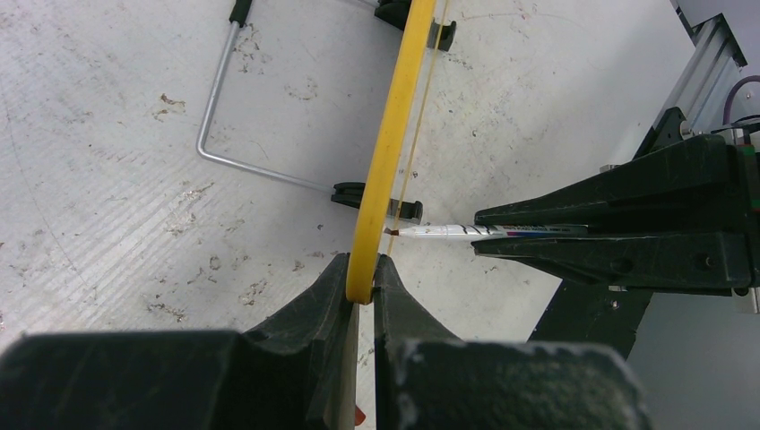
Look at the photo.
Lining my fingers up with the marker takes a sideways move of 0.051 m to the right.
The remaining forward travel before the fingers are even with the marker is 0.059 m.
